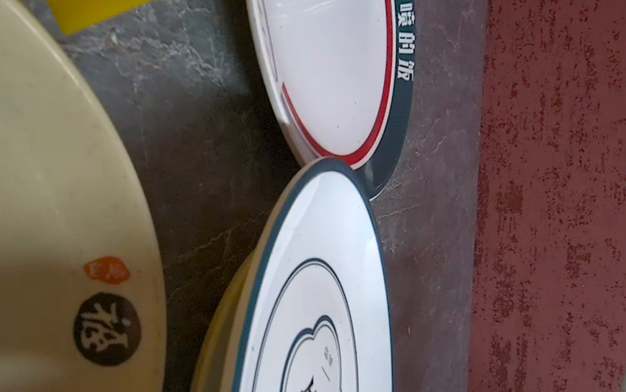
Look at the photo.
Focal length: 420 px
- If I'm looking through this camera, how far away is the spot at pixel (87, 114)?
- 9.0 centimeters
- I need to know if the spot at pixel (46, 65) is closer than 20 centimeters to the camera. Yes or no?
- yes
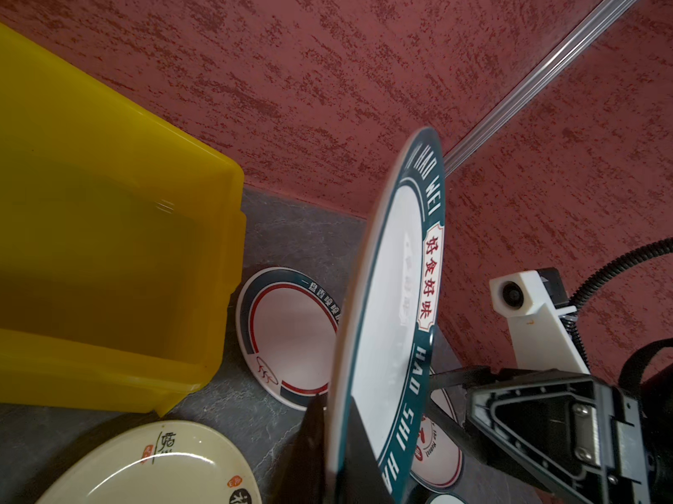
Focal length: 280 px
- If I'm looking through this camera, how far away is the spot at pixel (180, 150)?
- 29.9 centimeters
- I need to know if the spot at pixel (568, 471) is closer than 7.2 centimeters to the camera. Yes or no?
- no
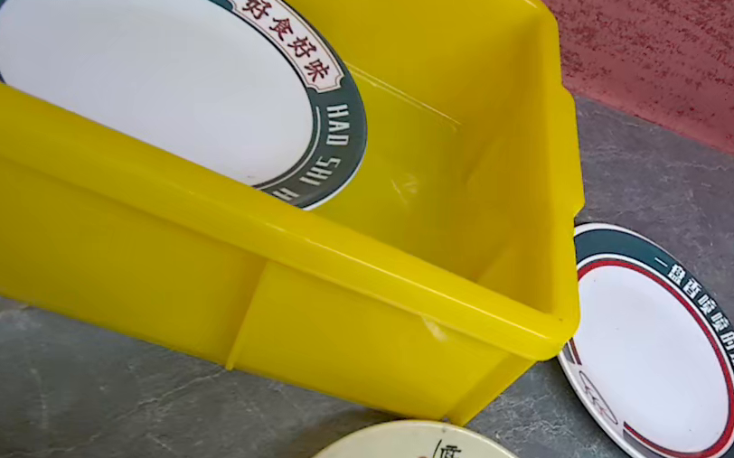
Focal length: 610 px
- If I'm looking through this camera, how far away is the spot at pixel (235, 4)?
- 38.2 centimeters
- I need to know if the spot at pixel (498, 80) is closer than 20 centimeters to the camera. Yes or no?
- no
